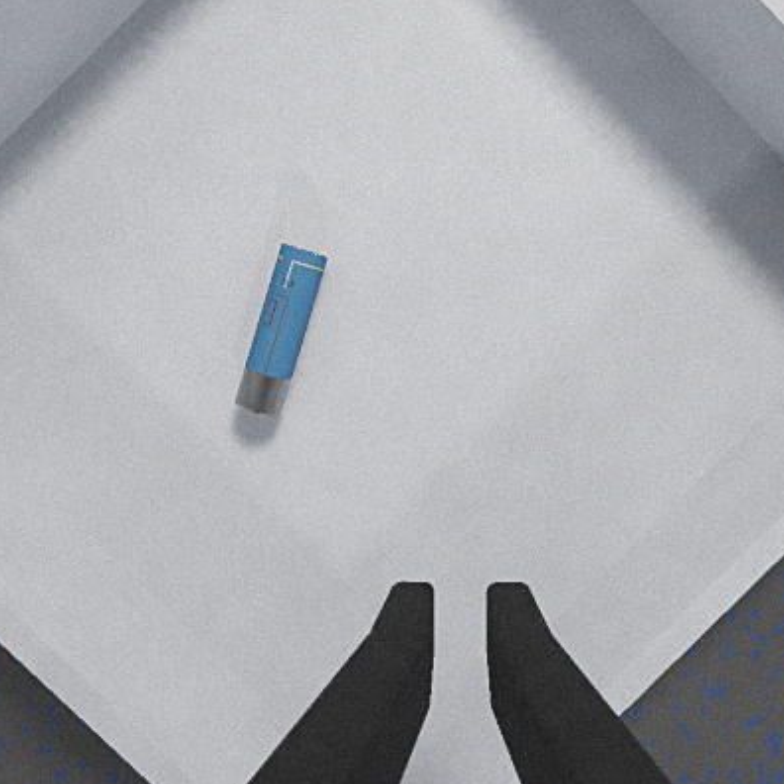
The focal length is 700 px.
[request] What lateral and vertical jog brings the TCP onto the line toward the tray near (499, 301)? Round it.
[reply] right: 0.01 meters, up: 0.06 meters
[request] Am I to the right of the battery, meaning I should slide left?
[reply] yes
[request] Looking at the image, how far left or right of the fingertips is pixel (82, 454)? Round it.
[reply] left: 0.12 meters
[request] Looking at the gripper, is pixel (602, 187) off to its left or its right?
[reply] right
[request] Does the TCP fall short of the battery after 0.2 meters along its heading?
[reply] no
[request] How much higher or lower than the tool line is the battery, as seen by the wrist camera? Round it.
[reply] up: 0.05 meters
